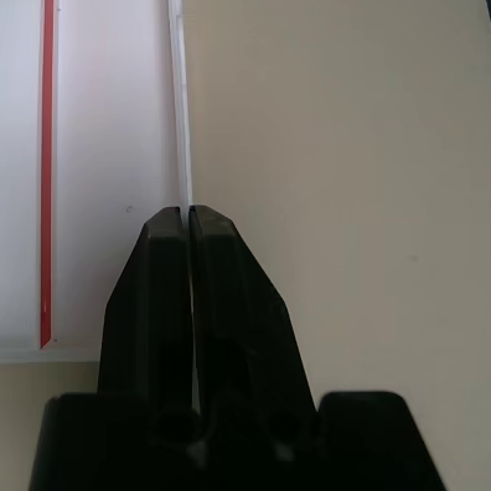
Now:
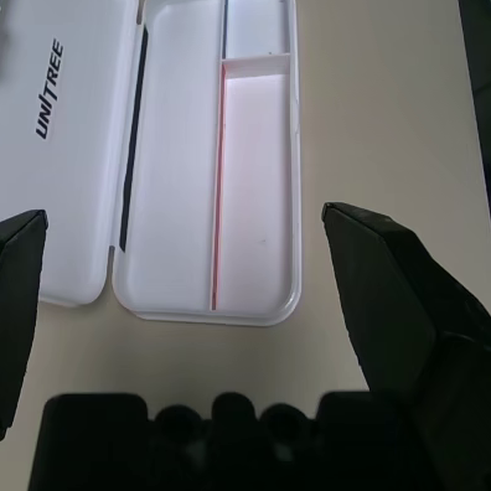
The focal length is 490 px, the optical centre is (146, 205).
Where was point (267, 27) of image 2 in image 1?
out of view
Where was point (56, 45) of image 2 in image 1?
out of view
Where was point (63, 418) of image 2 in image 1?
on the gripper
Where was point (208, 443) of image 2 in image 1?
on the gripper
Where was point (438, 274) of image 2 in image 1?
on the gripper
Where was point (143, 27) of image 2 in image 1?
out of view
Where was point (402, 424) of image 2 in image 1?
on the gripper
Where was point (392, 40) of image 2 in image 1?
out of view
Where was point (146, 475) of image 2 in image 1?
on the gripper
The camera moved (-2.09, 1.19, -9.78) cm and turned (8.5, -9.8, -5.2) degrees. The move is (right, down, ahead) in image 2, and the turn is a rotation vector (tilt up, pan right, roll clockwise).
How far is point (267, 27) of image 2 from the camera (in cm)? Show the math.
Match in image 1: out of view, so can't triangulate
Depth ≈ 28.1 cm
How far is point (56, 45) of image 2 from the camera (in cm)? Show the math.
Match in image 1: out of view, so can't triangulate
Depth ≈ 24.2 cm
